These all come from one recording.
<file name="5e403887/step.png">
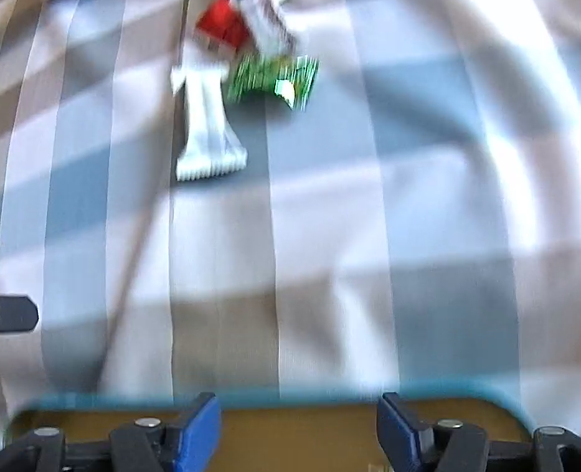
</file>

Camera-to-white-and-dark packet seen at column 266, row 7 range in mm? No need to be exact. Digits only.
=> 286
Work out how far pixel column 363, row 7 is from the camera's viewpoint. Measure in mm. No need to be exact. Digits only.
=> 285
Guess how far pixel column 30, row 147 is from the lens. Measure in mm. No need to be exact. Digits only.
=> 355
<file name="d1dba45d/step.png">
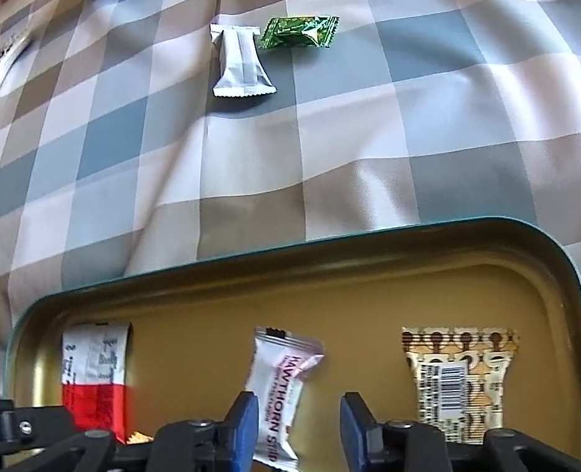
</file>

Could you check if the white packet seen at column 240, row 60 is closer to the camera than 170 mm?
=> no
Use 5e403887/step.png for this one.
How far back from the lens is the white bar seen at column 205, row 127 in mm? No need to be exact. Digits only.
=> 268
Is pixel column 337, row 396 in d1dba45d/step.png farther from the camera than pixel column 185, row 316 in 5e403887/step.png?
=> no
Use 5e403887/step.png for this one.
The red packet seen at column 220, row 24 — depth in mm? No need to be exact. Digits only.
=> 305
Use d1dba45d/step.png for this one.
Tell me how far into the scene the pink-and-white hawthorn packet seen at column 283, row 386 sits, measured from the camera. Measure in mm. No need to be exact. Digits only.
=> 199
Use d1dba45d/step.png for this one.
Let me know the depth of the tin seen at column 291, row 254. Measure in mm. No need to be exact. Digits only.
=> 212
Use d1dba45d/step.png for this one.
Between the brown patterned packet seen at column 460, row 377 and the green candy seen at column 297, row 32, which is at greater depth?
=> green candy
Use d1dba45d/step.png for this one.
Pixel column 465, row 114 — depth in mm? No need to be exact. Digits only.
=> 252
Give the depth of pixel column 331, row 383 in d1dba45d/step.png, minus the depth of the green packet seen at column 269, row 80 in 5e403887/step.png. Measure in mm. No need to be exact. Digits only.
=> -63
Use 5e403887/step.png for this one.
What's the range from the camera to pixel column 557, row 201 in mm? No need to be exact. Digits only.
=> 215
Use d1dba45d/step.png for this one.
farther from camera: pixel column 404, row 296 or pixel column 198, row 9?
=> pixel column 198, row 9
